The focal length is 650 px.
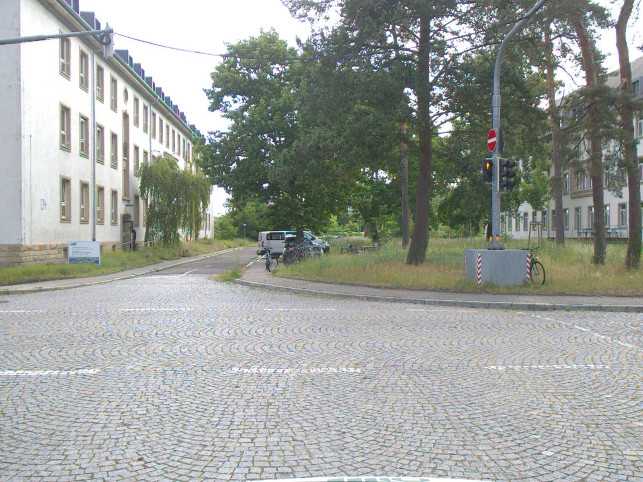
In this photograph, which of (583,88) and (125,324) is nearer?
(125,324)

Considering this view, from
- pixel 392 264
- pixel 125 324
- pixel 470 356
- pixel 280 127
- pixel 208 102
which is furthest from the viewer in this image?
pixel 208 102

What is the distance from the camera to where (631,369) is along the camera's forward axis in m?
7.35

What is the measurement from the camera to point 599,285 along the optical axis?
54.4 ft

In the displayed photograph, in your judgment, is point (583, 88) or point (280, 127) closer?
point (583, 88)

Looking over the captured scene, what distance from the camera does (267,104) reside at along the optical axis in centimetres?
3647

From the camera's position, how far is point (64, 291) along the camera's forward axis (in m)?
19.5

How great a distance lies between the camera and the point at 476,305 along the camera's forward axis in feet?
50.0

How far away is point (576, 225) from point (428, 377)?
63.1m

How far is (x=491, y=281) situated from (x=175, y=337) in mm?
9947

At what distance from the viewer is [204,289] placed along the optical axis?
63.0 feet

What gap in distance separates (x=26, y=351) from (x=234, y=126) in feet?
89.6

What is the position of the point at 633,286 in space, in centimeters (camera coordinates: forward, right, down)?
(1647, 804, 112)

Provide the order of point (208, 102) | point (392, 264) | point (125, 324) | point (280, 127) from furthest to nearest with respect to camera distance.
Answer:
1. point (208, 102)
2. point (280, 127)
3. point (392, 264)
4. point (125, 324)

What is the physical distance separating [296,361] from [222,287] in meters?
12.7

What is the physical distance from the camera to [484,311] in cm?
1361

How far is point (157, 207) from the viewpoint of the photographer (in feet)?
156

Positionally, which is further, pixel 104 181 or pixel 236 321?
pixel 104 181

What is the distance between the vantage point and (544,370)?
7.41m

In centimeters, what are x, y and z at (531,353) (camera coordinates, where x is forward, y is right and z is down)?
(840, 275, 140)

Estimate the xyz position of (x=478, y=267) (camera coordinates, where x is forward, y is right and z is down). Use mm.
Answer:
(17290, 4211, 687)

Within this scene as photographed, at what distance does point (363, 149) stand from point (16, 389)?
734 inches

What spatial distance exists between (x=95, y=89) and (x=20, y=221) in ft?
41.7
